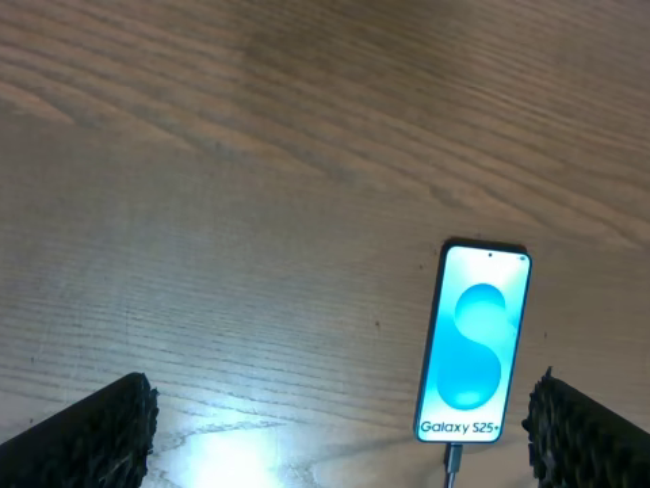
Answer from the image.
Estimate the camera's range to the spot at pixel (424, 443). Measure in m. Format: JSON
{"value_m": 0.346}
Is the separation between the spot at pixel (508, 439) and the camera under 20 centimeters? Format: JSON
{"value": false}
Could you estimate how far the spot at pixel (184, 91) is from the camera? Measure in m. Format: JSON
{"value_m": 0.285}
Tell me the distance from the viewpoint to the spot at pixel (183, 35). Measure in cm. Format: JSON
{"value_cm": 28.1}
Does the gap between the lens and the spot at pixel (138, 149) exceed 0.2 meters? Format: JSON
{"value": true}
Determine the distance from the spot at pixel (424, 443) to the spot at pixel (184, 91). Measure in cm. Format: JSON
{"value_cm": 31.3}
